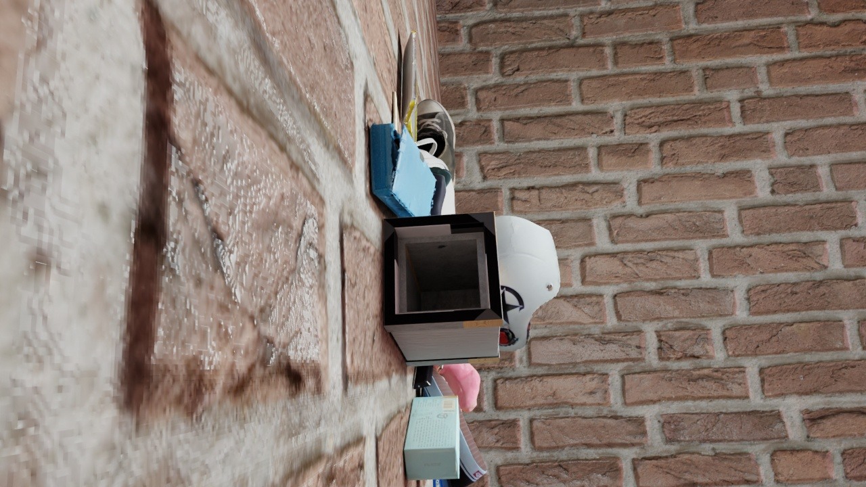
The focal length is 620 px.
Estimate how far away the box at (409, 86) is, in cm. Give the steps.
Endpoints: (413, 31), (413, 139)
Real size ≈ 20.3 cm
Apparent size = 139 - 31 = 108 px
Depth = focal length × real size / apparent size = 620 × 20.3 / 108 = 116.5 cm
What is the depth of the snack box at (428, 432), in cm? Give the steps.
Endpoints: (431, 397), (431, 480)
Real size ≈ 12.5 cm
Apparent size = 480 - 397 = 83 px
Depth = focal length × real size / apparent size = 620 × 12.5 / 83 = 93.4 cm
